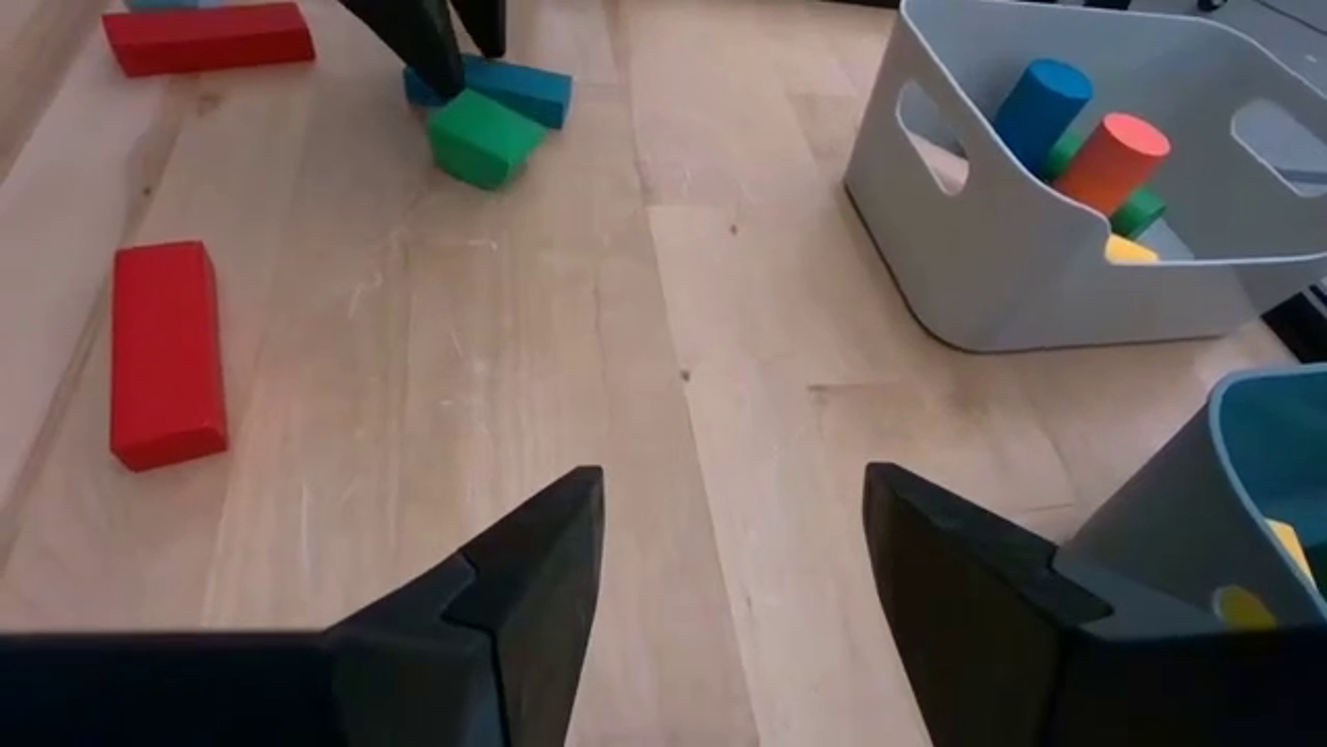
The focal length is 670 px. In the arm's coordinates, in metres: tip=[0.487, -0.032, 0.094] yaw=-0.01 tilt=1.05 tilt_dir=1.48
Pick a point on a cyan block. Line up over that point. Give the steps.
Cyan block: at (531, 90)
Going straight down, the gripper lands at: (655, 663)
Offset right in the image ≈ -0.065 m
Offset up in the image ≈ 0.237 m
Image right, in the arm's axes = (cos(yaw), sin(yaw)) = (cos(-0.01), sin(-0.01)) = (1.000, -0.010)
Image up, in the arm's axes = (-sin(yaw), cos(yaw)) = (0.010, 1.000)
Move = offset right · image right + offset up · image up = -0.065 · (1.000, -0.010) + 0.237 · (0.010, 1.000) = (-0.063, 0.238) m
Goal = tip + move = (0.487, -0.032) + (-0.063, 0.238) = (0.424, 0.206) m
Length of the move = √((-0.063)² + 0.238²) = 0.246 m
Already lined up (within 0.02 m)? 0.246 ≥ 0.02, so no
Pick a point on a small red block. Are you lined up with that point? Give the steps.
Small red block: at (222, 38)
Going straight down, the gripper lands at: (655, 663)
Offset right in the image ≈ -0.197 m
Offset up in the image ≈ 0.237 m
Image right, in the arm's axes = (cos(yaw), sin(yaw)) = (cos(-0.01), sin(-0.01)) = (1.000, -0.010)
Image up, in the arm's axes = (-sin(yaw), cos(yaw)) = (0.010, 1.000)
Move = offset right · image right + offset up · image up = -0.197 · (1.000, -0.010) + 0.237 · (0.010, 1.000) = (-0.195, 0.239) m
Goal = tip + move = (0.487, -0.032) + (-0.195, 0.239) = (0.292, 0.207) m
Length of the move = √((-0.195)² + 0.239²) = 0.308 m
Lined up (within 0.02 m)? 0.308 ≥ 0.02, so no
